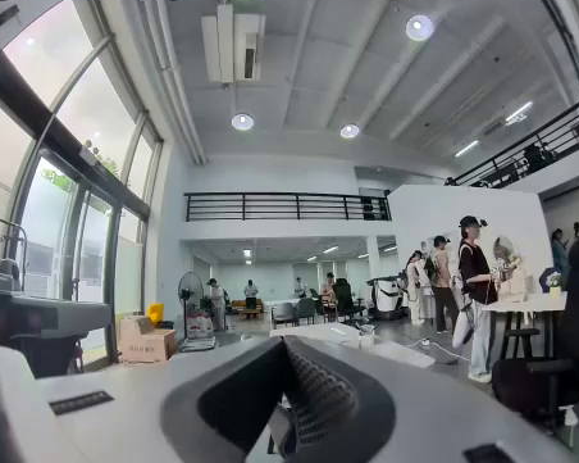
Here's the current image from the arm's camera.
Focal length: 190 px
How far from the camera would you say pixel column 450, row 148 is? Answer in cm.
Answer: 585.6
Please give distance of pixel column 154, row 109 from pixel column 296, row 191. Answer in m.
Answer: 3.918
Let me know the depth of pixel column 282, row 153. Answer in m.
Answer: 5.464
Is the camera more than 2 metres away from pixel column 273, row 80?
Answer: Yes.
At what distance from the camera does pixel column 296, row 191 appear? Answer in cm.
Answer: 535.9
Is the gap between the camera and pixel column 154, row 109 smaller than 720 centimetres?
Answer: Yes.
